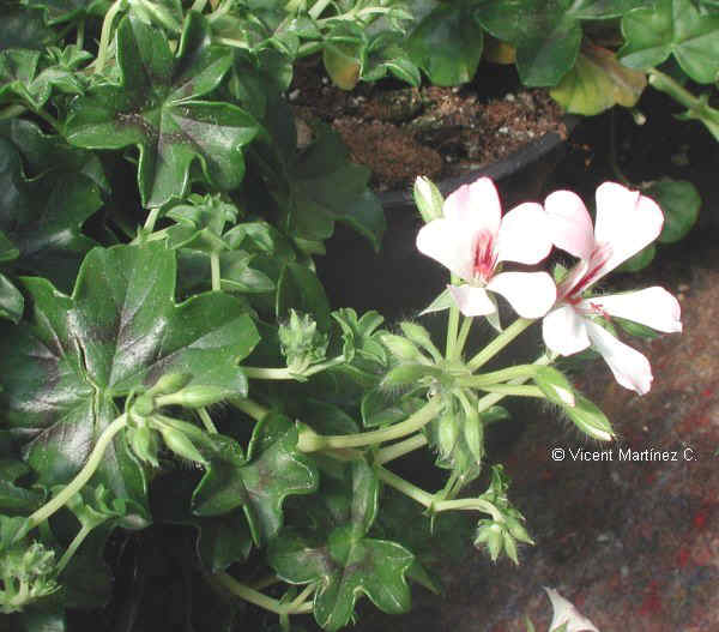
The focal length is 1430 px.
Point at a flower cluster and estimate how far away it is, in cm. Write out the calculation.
Position in the image: (537, 290)
Opposite edges: (434, 218), (681, 324)
Size in pixels = √((681 − 434)² + (324 − 218)²) = 269 px
True size ≈ 6.4 cm
Depth = focal length × true size / size in pixels = 1430 × 6.4 / 269 = 34.0 cm
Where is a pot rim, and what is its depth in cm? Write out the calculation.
Position in the image: (491, 167)
Opposite edges: (384, 208), (580, 119)
Size in pixels = √((580 − 384)² + (208 − 119)²) = 215 px
True size ≈ 7.7 cm
Depth = focal length × true size / size in pixels = 1430 × 7.7 / 215 = 51.2 cm
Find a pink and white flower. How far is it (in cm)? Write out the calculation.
Position in the image: (594, 262)
Opposite edges: (599, 187), (621, 384)
Size in pixels = √((621 − 599)² + (384 − 187)²) = 198 px
True size ≈ 4.8 cm
Depth = focal length × true size / size in pixels = 1430 × 4.8 / 198 = 34.7 cm
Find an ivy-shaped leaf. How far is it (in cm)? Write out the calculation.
Position in the image: (165, 110)
Opposite edges: (118, 26), (225, 190)
Size in pixels = √((225 − 118)² + (190 − 26)²) = 196 px
True size ≈ 5.3 cm
Depth = focal length × true size / size in pixels = 1430 × 5.3 / 196 = 38.7 cm
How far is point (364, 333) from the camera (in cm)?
38.2
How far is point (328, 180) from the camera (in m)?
0.443
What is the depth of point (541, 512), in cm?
60.2
